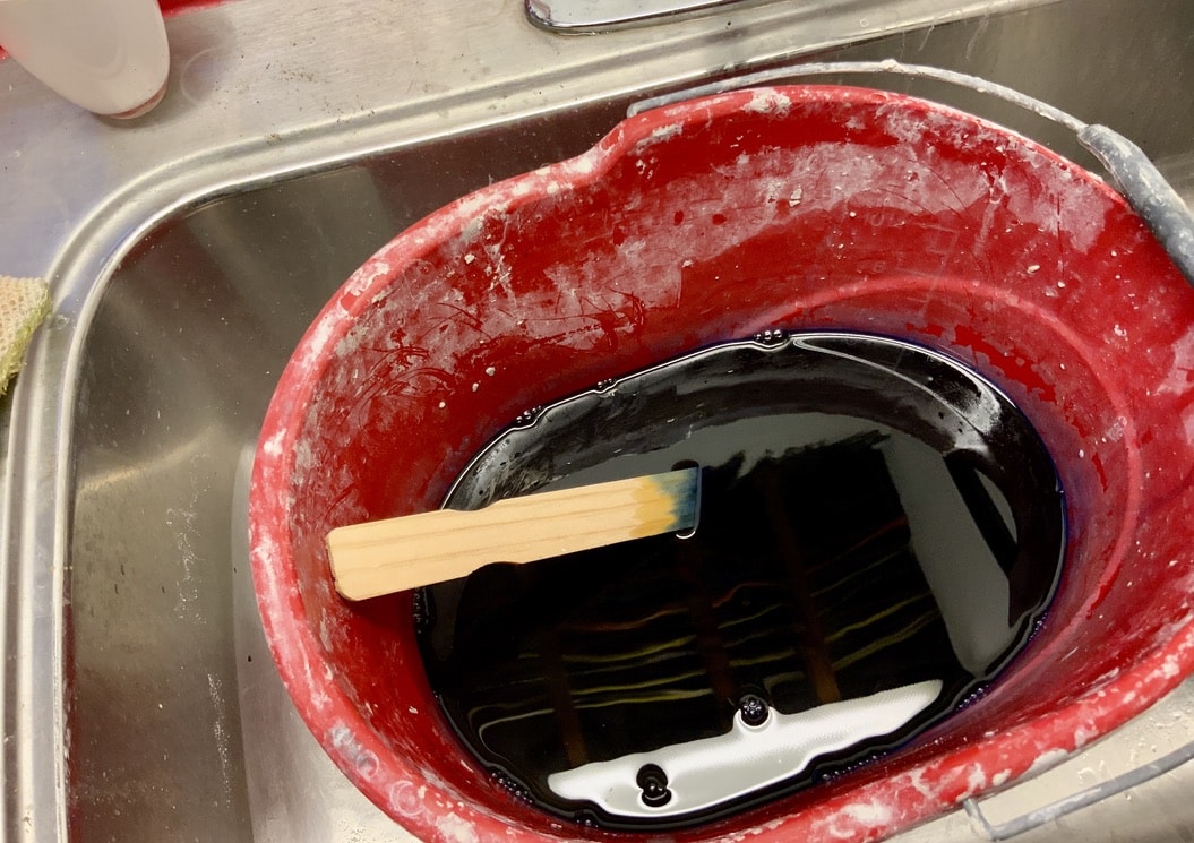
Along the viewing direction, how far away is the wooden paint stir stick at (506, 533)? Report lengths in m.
The depth is 0.426 metres.
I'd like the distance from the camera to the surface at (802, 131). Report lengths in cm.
42.4 centimetres or so.
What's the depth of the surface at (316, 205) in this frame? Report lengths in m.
Roughly 0.479 metres from the viewpoint.
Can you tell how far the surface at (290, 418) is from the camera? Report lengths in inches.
The surface at (290, 418) sits about 14.9 inches away.
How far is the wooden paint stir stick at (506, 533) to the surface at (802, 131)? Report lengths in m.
Just about 0.209 metres.
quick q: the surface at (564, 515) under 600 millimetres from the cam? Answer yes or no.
Yes
